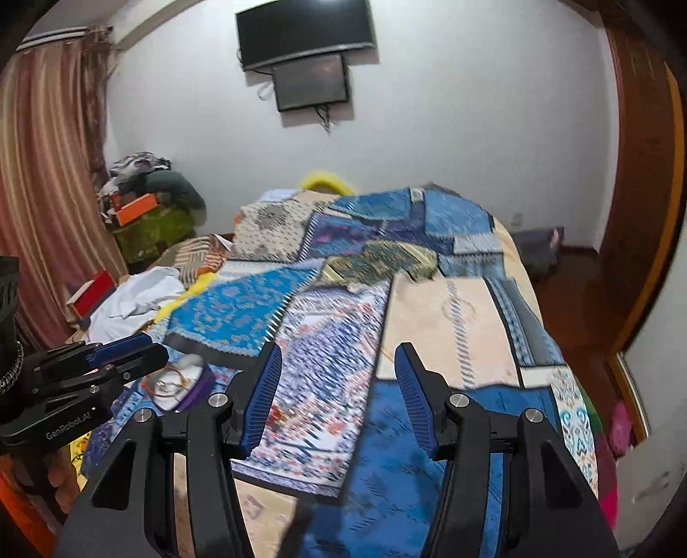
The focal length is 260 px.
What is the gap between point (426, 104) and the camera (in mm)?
1116

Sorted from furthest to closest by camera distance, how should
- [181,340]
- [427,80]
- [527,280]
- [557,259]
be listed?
[557,259] > [427,80] > [527,280] > [181,340]

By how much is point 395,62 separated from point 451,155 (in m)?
0.61

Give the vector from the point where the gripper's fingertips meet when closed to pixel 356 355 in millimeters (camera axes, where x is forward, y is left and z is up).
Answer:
(157, -23, -43)

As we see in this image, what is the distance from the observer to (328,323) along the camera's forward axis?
1.069ft

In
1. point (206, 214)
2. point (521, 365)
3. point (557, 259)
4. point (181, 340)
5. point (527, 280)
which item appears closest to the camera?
point (521, 365)

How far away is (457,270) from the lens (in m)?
0.52

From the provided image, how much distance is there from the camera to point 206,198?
1.64m

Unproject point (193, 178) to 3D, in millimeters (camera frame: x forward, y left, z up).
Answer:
(1554, 979, 734)

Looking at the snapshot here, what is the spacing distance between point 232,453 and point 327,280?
17.91 inches

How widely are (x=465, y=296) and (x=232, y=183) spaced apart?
63.50 inches

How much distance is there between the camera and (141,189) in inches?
49.07

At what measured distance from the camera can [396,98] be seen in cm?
113.2

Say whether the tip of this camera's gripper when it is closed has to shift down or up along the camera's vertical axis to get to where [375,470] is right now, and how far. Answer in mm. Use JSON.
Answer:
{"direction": "down", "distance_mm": 101}

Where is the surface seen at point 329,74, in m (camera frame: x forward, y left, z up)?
(1.044, 0.025, 1.069)

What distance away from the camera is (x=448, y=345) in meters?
0.30

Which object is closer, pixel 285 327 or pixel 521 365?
pixel 521 365

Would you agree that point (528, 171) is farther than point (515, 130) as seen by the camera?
Yes

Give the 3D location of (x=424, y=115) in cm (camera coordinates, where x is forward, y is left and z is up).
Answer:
(115.7, -48.0, 90.2)

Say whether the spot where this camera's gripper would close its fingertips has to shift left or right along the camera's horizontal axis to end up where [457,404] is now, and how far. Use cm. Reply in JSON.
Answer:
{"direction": "right", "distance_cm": 3.8}

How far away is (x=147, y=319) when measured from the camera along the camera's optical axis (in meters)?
0.67

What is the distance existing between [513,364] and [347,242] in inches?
21.63

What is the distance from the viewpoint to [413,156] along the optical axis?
1.31 metres

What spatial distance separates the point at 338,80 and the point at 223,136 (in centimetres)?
78.8

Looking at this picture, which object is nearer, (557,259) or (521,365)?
(521,365)

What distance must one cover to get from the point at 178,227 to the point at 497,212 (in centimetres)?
210.0

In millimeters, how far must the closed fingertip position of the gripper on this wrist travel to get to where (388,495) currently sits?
118
